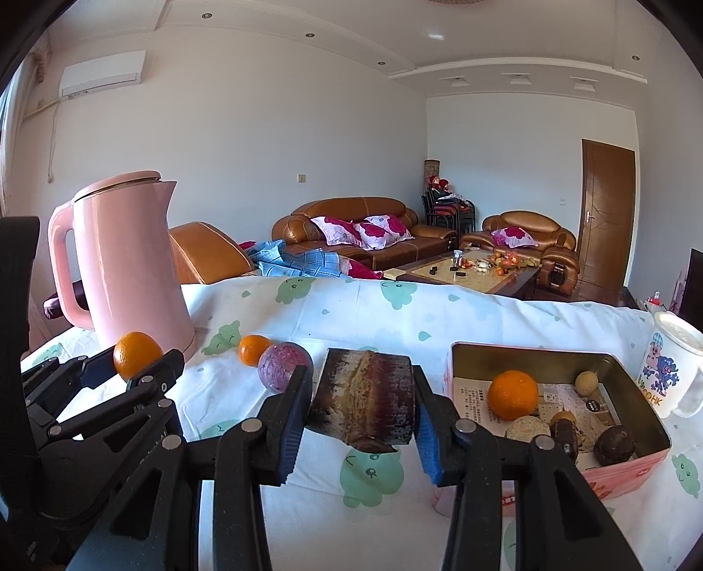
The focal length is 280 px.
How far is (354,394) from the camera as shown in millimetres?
96

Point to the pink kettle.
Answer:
(124, 280)

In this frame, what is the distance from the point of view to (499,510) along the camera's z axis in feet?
0.128

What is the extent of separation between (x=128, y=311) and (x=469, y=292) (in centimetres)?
39.6

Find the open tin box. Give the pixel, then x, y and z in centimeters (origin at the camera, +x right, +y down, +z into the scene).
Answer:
(523, 356), at (16.8, 6.7, 22.5)

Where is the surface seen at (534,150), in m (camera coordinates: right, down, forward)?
(2.674, -2.053, 3.049)

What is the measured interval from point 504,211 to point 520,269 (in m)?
2.304

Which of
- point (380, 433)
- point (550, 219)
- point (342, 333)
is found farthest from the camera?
point (550, 219)

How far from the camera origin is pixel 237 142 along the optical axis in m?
2.182

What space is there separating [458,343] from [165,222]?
0.345 m

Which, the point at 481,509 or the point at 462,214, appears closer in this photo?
the point at 481,509

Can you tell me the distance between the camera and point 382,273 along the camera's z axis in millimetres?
1695

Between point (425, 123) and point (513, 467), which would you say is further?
point (425, 123)

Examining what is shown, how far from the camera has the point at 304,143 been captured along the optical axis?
2.697 meters

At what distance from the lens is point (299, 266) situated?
145.7 cm

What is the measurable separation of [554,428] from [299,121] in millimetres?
3159

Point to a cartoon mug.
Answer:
[671,374]

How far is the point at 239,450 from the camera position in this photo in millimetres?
61

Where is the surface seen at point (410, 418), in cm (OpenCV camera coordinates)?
(2.1, 4.8, 8.9)

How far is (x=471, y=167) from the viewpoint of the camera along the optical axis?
3.817 meters
